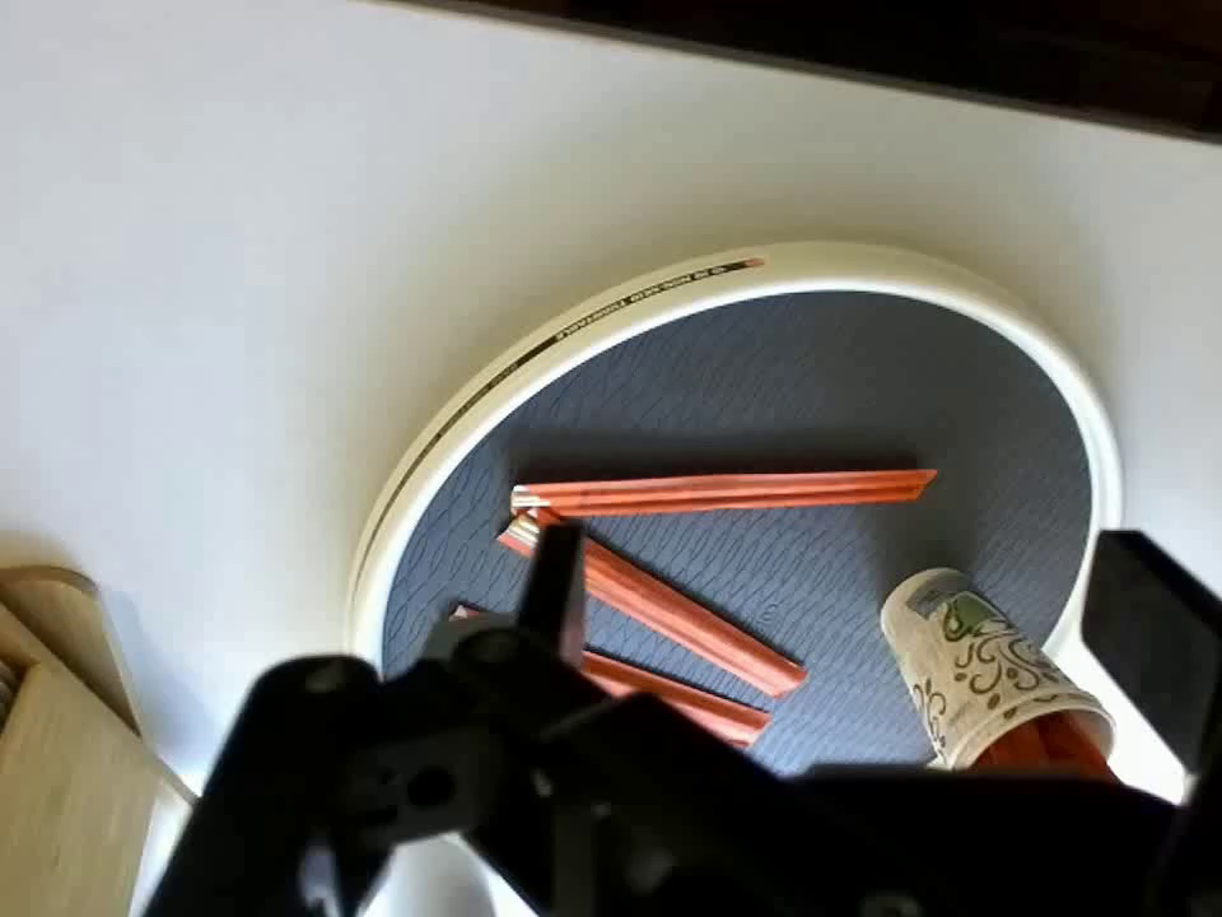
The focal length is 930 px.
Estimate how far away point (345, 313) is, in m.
0.401
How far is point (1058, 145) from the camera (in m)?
0.436
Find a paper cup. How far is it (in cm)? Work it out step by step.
Location: (983, 679)
Opposite edges: (933, 743), (1029, 642)
Size in the image = √((1029 - 933)² + (743 - 642)²) = 139 px
Real size ≈ 7.3 cm
Depth = focal length · real size / size in the image = 930 · 7.3 / 139 = 48.8 cm
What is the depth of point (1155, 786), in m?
0.787
